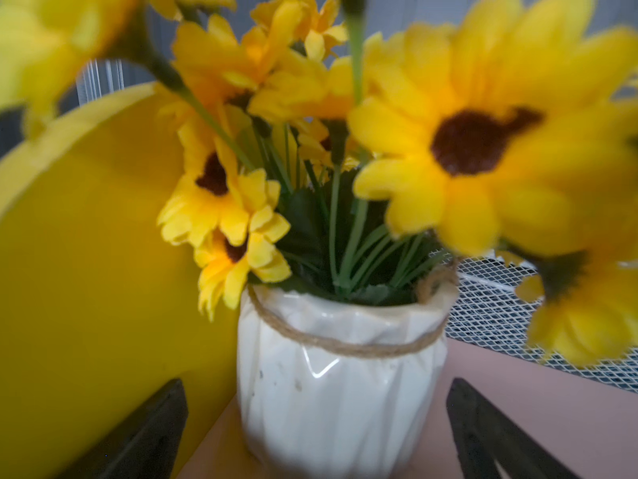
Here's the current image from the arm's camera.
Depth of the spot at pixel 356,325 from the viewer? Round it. 3 inches.
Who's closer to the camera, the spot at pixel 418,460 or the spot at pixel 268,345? The spot at pixel 268,345.
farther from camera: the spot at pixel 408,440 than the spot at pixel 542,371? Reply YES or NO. NO.
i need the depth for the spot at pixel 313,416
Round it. 3 inches.
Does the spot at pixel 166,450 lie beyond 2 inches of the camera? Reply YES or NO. YES.
